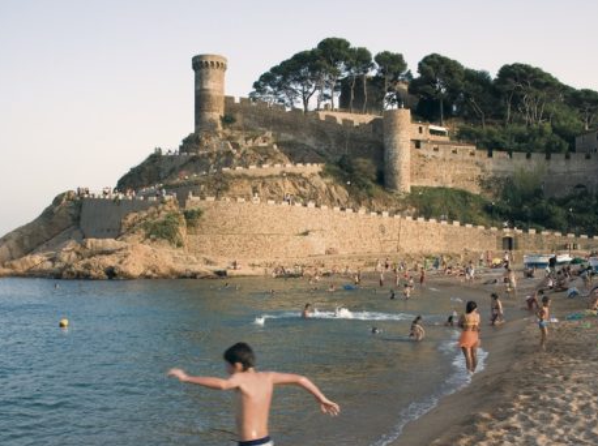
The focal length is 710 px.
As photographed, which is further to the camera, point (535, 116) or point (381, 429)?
point (535, 116)

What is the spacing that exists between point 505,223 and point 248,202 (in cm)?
1916

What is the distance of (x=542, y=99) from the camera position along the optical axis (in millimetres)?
64359

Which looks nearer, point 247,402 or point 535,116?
point 247,402

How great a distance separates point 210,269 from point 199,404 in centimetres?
2974

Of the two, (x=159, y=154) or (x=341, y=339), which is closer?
(x=341, y=339)

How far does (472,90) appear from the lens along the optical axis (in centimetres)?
6299

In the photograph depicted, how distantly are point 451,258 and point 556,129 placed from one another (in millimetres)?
20217

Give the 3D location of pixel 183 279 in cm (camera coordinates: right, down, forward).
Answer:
(-654, 323, 4057)

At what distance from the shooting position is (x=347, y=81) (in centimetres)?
6566

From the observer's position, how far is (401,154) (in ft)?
174

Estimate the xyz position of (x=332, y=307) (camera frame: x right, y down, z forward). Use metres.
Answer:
(1.27, 3.21, 27.05)

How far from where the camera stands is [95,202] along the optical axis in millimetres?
47046

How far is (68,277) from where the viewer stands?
42544 mm

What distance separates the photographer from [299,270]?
4163 centimetres

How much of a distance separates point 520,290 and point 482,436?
23.7 metres

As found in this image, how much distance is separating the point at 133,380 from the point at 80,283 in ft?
87.9

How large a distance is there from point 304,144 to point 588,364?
46606mm

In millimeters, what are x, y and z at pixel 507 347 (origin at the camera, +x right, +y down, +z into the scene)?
(4594, 2749, 15516)

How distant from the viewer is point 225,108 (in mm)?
58910

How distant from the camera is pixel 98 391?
13579 mm

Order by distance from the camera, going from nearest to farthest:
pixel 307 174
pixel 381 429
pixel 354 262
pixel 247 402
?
1. pixel 247 402
2. pixel 381 429
3. pixel 354 262
4. pixel 307 174

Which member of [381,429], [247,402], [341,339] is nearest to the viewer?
[247,402]
